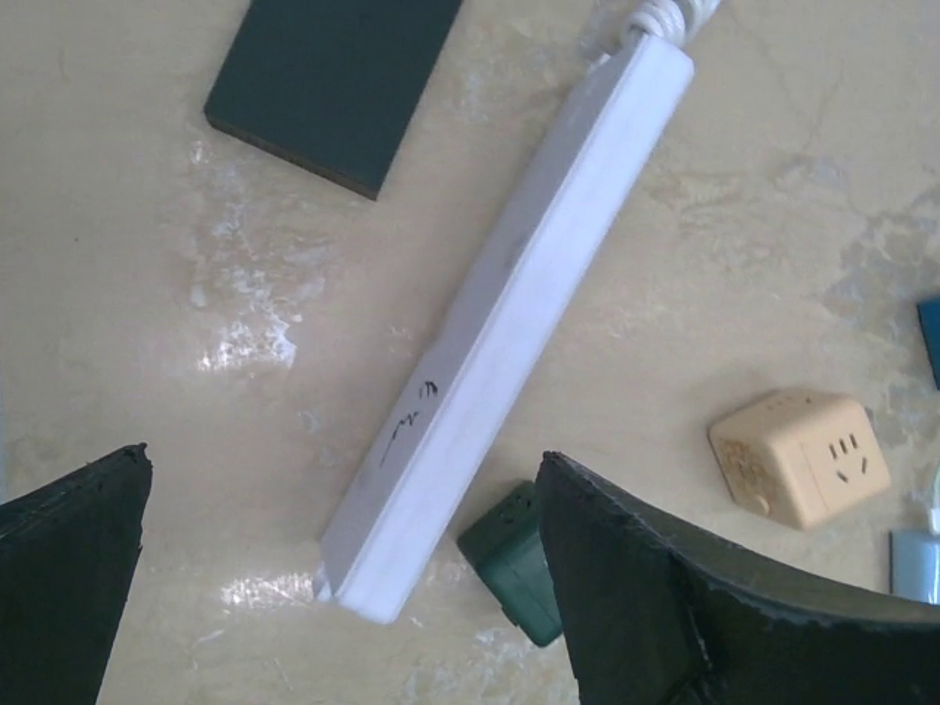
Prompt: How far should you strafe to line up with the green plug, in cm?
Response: right: 7.3 cm

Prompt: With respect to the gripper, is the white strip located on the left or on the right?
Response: right

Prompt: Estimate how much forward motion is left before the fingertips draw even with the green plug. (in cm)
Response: around 5.1 cm

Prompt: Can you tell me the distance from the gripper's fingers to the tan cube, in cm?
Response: around 28.5 cm

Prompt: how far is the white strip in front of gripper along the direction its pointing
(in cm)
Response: around 12.3 cm

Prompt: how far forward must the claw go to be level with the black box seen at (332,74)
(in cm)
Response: around 24.6 cm

